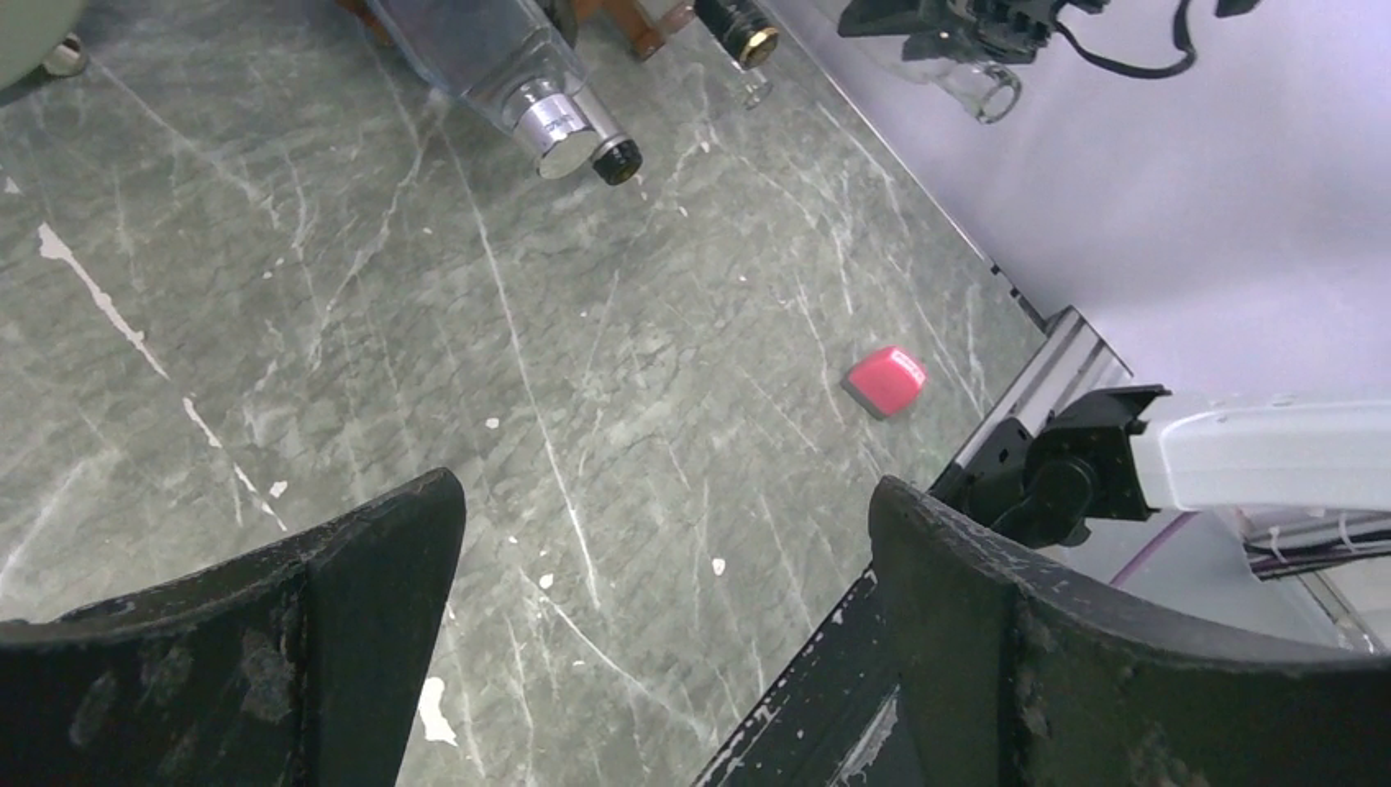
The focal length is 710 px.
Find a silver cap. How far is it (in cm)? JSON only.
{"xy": [553, 131], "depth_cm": 31.1}
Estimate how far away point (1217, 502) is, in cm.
38.3
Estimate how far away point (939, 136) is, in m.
0.70
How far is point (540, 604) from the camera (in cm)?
38.0
